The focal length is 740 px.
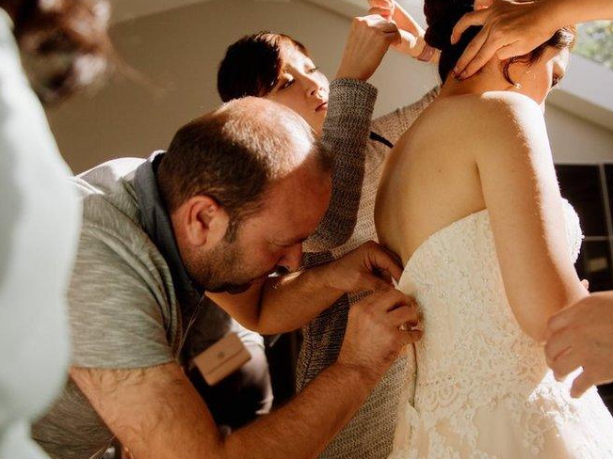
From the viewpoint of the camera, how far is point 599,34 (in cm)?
592

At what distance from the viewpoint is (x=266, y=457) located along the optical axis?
113cm

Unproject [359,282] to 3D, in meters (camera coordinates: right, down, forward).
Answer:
(0.10, 0.10, 1.44)

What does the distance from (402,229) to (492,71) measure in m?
0.33

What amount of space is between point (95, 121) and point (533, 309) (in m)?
4.51

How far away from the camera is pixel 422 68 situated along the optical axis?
5581 millimetres

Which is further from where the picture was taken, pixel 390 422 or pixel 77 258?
pixel 390 422

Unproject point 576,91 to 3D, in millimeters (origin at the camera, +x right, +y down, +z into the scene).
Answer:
(2160, -1103, 5866)

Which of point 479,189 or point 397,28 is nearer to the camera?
point 479,189

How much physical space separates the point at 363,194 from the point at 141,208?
2.40ft

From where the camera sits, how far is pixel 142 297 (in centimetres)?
114

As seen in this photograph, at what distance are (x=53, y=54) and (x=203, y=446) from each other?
0.61 m

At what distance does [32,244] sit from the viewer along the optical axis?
47cm

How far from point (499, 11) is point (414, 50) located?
2.15ft

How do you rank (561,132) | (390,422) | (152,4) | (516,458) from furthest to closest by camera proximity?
(561,132)
(152,4)
(390,422)
(516,458)

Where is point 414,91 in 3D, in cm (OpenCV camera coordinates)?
(82, -104, 558)

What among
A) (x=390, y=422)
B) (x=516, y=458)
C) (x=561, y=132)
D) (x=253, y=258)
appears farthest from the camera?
(x=561, y=132)

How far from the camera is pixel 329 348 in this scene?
1.72 m

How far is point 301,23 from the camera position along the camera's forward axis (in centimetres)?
555

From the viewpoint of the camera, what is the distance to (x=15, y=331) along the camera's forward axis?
17.8 inches

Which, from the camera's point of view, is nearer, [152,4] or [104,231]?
[104,231]

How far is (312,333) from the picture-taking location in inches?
69.4

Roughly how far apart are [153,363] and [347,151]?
2.20ft
